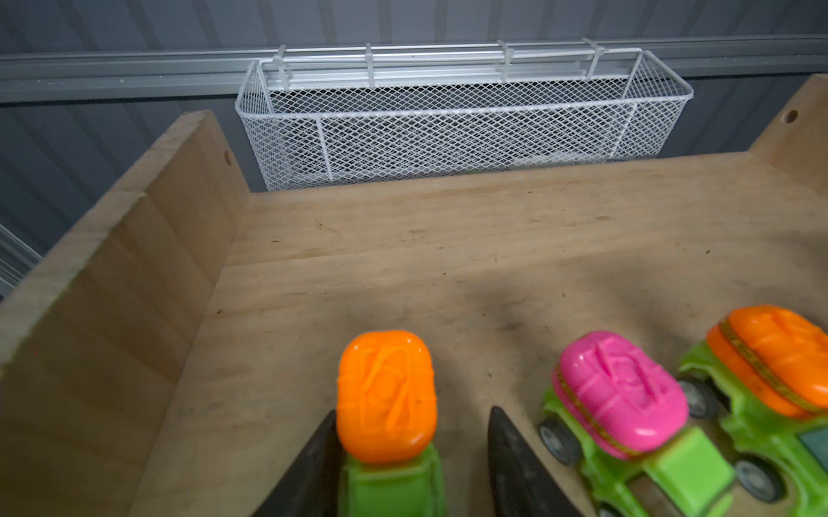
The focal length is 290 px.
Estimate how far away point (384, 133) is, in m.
0.233
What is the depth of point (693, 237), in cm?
16.3
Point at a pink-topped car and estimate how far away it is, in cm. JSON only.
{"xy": [653, 467], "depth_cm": 7.1}
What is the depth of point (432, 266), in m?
0.150
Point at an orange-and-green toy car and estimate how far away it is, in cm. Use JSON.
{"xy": [757, 367], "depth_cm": 8.7}
